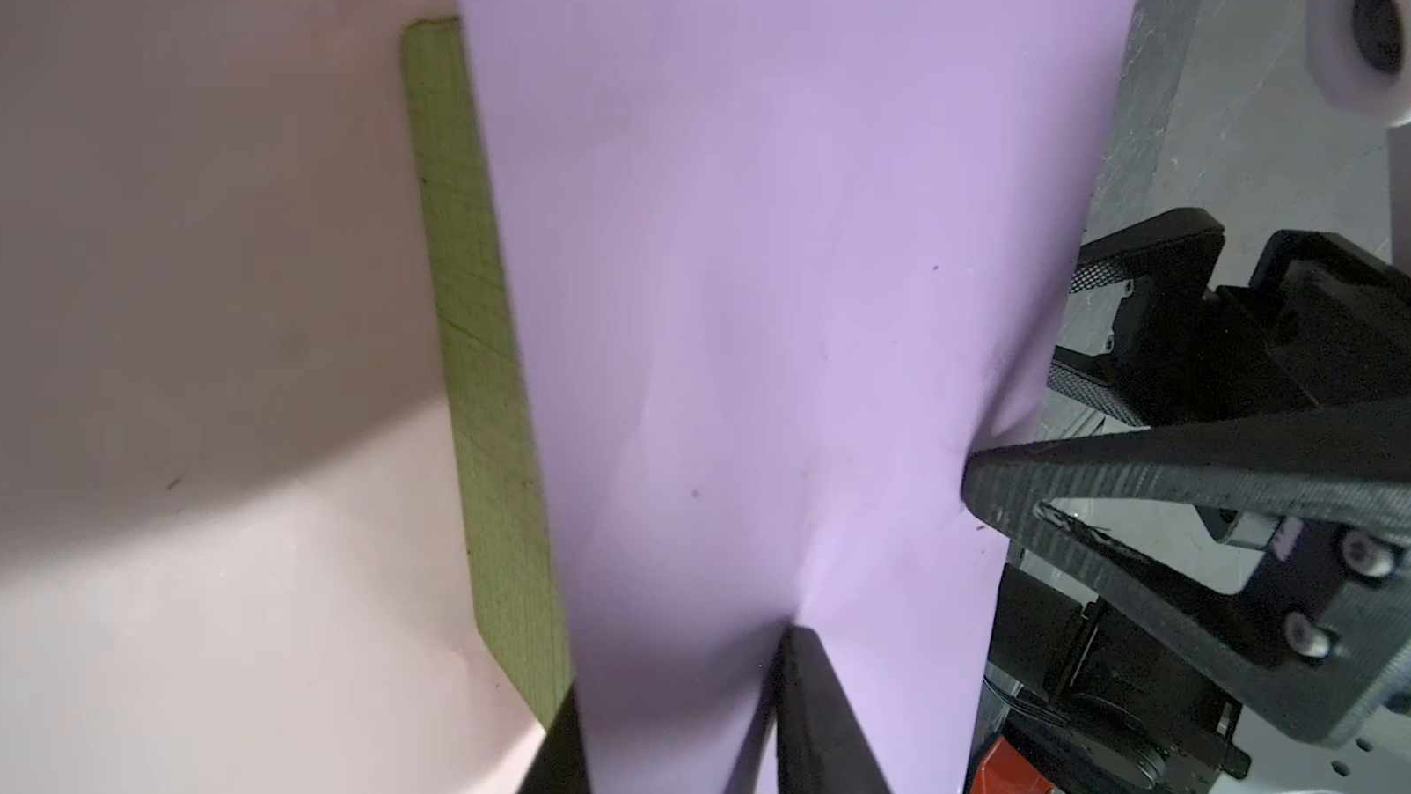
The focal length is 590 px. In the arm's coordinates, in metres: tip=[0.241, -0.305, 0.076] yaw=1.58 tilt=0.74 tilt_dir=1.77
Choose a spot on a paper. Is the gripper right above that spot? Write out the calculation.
Paper: at (796, 40)
Spot straight below the gripper: (510, 491)
Offset right in the image ≈ -0.001 m
Offset up in the image ≈ 0.085 m
Image right, in the arm's axes = (cos(yaw), sin(yaw)) = (cos(1.58), sin(1.58)) = (-0.009, 1.000)
Image up, in the arm's axes = (-sin(yaw), cos(yaw)) = (-1.000, -0.009)
Move = offset right * image right + offset up * image up = -0.001 * (-0.009, 1.000) + 0.085 * (-1.000, -0.009) = (-0.085, -0.002) m
New position = tip + move = (0.241, -0.305) + (-0.085, -0.002) = (0.156, -0.307) m
Distance to move = sqrt((-0.085)^2 + (-0.002)^2) = 0.085 m
Lined up (within 0.02 m)? 0.085 >= 0.02, so no
